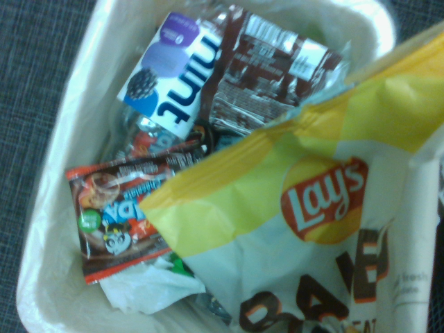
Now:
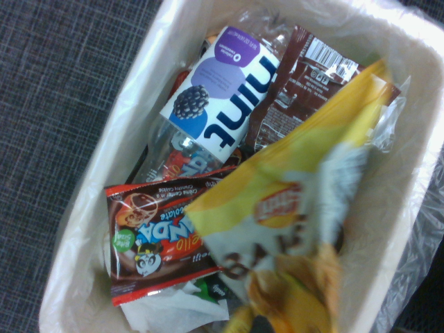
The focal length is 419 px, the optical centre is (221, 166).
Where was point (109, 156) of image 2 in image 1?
[65, 139]
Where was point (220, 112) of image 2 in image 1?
[171, 90]
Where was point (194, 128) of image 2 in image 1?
[147, 107]
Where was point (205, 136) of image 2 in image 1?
[159, 114]
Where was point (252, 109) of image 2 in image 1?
[201, 85]
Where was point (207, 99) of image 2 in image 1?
[156, 79]
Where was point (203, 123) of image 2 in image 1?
[155, 101]
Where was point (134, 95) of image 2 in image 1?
[83, 79]
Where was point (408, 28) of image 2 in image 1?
out of view
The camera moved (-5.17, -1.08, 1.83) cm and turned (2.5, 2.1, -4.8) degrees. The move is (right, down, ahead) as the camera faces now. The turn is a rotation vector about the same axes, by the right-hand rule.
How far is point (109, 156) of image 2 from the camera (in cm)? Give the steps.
Same point in image 1: (65, 139)
Lens distortion: small
Corrected for the turn = (65, 139) rotated by (-2.5, -2.1, 4.8) degrees = (50, 143)
Shift in x = 50 - 109 = -59 px
Pixels from centre = 50 - 221 = -171 px
Depth = (focal length * move right - pixels from centre * move ahead) / shift = (419 * (-5.17) - (-171) * 1.83) / (-59) = (-2166.23 - (-312.93)) / (-59) = -1853.3 / (-59) = 31.4 cm
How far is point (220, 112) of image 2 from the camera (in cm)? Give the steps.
Same point in image 1: (171, 90)
Lens distortion: small
Corrected for the turn = (171, 90) rotated by (-2.5, -2.1, 4.8) degrees = (162, 104)
Shift in x = 162 - 220 = -58 px
Pixels from centre = 162 - 221 = -59 px
Depth = (focal length * move right - pixels from centre * move ahead) / shift = (419 * (-5.17) - (-59) * 1.83) / (-58) = (-2166.23 - (-107.97)) / (-58) = -2058.26 / (-58) = 35.5 cm
